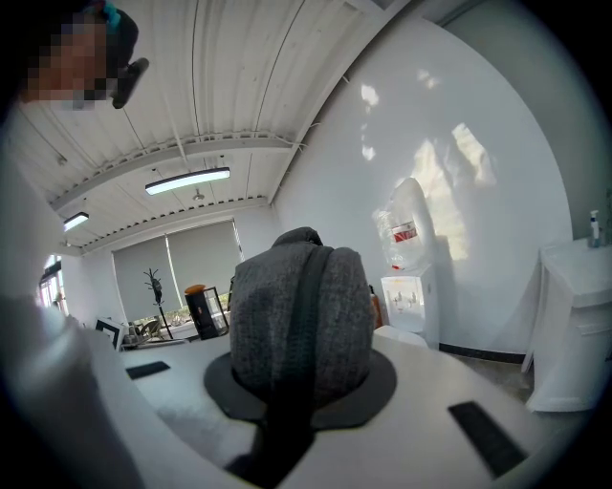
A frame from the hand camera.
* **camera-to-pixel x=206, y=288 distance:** 2.6 m
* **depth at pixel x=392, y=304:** 0.9 m
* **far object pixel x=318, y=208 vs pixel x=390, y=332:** Pixel x=318, y=208
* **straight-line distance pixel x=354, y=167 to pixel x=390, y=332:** 1.4 m
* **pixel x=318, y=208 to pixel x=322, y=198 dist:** 0.2 m
